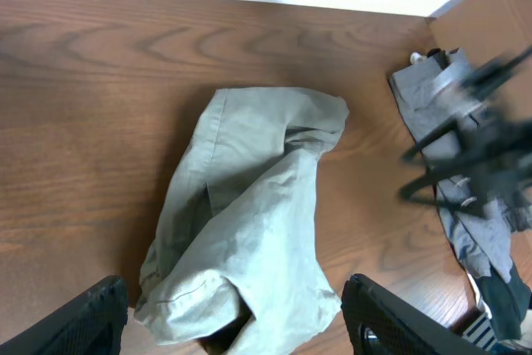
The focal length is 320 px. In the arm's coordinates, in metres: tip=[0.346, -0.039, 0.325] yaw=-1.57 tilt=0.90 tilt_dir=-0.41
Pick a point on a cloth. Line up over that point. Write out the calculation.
Cloth: at (231, 271)
Spot straight below the gripper: (108, 291)
Gap right in the picture ≈ 0.093 m
Gap up in the picture ≈ 0.019 m
Picture right, in the arm's axes = (cos(yaw), sin(yaw)) = (cos(-1.57), sin(-1.57)) = (0.001, -1.000)
Picture up, in the arm's axes = (-sin(yaw), cos(yaw)) = (1.000, 0.001)
Move = gap right × picture right + gap up × picture up = 0.093 × (0.001, -1.000) + 0.019 × (1.000, 0.001) = (0.019, -0.093) m
New position = tip + move = (0.346, -0.039) + (0.019, -0.093) = (0.365, -0.132) m
Distance to move = √(0.019² + (-0.093)²) = 0.095 m
Lined up to begin with (within 0.02 m)? 0.095 ≥ 0.02, so no
